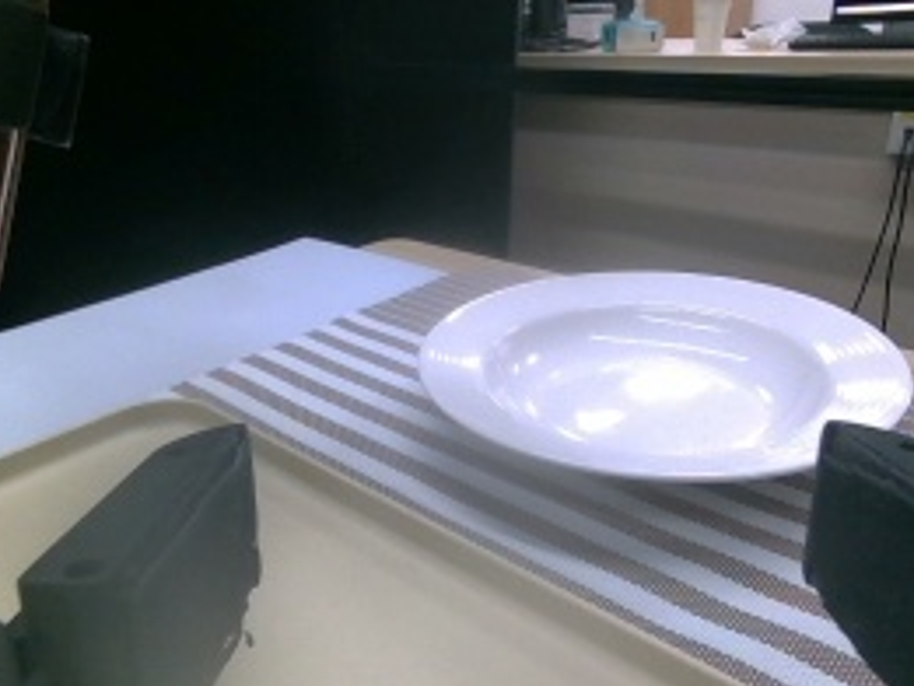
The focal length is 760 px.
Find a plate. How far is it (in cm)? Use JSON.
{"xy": [639, 376], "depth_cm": 38.3}
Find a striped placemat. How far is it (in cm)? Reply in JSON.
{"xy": [674, 551], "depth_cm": 27.4}
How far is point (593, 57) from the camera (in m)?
1.38
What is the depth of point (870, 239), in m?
1.34
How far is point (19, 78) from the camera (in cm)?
14.5
